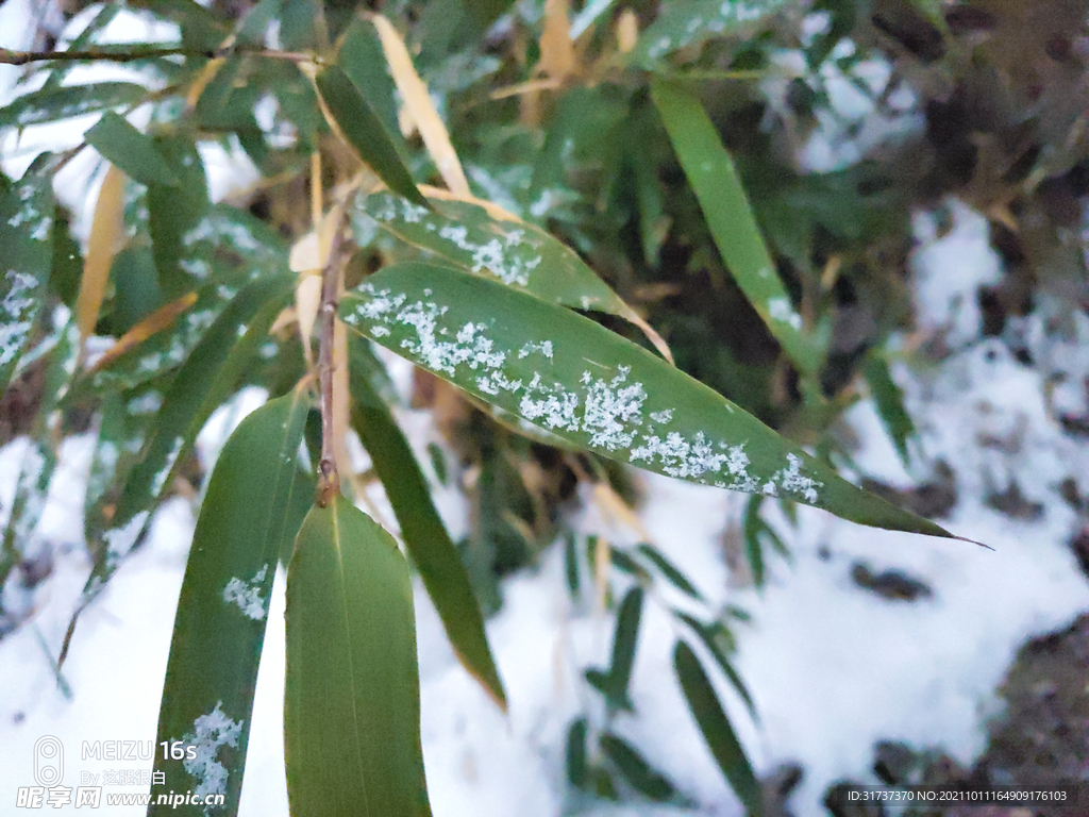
The distance between the lens and the thin twig at (x=327, y=370) is 11.3 centimetres.
The nearer to the camera, of the surface at (x=586, y=289) and the surface at (x=542, y=320), is the surface at (x=542, y=320).
From the lens, the green bamboo leaf at (x=597, y=390) is about 10.0 centimetres away.
The surface at (x=693, y=452) has a depth from the camera of 9.4 centimetres.
Measured from the camera, the surface at (x=386, y=312) is 11.3 centimetres away.
The straight-line distance between the surface at (x=586, y=289) and the thin twig at (x=327, y=370) is 5.4 centimetres.
The direct distance between the surface at (x=542, y=320) and the surface at (x=386, y=312) works out to 2.9 centimetres.
